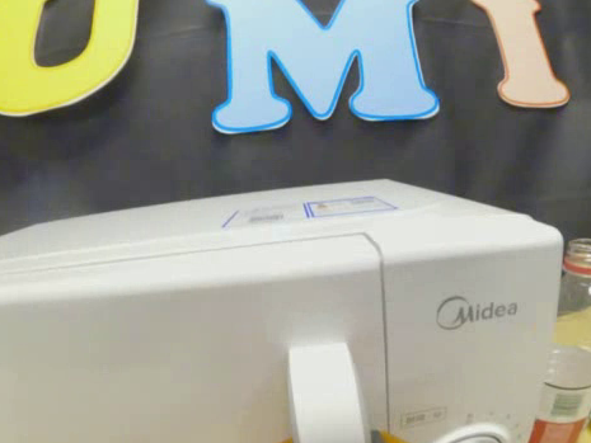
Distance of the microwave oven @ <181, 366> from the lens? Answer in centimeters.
~13.5 centimeters.
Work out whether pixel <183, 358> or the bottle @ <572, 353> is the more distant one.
The bottle @ <572, 353>.
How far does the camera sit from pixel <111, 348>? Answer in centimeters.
~13.3 centimeters.
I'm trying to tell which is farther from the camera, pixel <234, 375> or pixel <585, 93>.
Pixel <585, 93>.
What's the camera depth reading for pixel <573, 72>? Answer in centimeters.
~62.4 centimeters.
